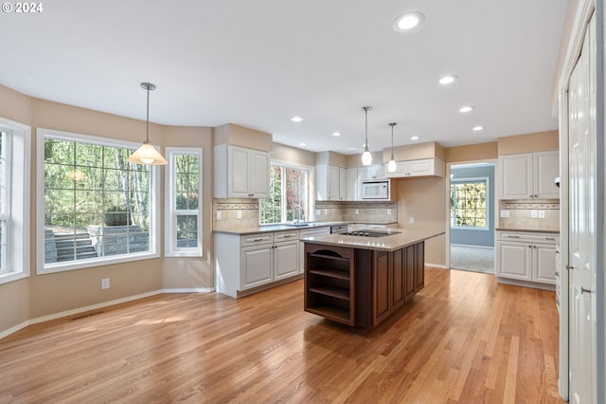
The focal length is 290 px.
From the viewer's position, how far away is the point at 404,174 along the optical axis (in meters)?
5.56

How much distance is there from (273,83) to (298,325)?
2.49 metres

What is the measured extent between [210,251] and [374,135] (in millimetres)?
3232

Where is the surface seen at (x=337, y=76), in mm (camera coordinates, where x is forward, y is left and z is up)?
(2652, -316, 1147)

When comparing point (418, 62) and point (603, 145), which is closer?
point (603, 145)

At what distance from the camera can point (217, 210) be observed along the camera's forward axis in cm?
441

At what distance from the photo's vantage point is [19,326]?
2998mm

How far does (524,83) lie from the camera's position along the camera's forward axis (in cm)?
280

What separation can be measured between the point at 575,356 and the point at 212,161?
13.8 feet

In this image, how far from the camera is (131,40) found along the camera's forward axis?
2.07 metres

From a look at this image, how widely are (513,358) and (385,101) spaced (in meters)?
2.72

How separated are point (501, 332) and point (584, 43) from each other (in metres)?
2.67

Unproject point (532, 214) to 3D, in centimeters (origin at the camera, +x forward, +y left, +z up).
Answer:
(485, -384, -21)

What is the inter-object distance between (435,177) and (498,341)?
362 centimetres

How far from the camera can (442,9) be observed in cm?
173

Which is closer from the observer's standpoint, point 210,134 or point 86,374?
point 86,374

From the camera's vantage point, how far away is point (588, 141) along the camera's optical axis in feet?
4.10

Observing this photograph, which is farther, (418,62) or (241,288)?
(241,288)

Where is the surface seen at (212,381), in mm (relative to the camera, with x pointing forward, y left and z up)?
(2127, 663, -1315)

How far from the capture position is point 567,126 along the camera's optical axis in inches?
73.9

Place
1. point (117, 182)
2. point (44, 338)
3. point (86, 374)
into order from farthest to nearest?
1. point (117, 182)
2. point (44, 338)
3. point (86, 374)

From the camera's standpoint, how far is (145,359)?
2.42 m

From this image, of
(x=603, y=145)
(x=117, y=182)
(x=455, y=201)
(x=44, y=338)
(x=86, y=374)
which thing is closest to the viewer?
(x=603, y=145)
